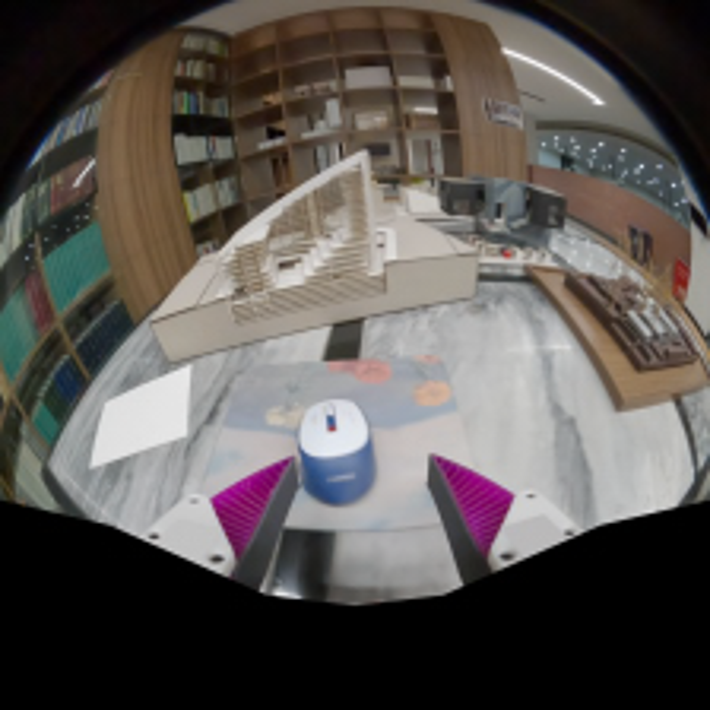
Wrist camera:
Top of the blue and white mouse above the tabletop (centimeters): 4
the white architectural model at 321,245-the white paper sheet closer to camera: white paper sheet
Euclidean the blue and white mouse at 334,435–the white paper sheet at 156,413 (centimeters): 27
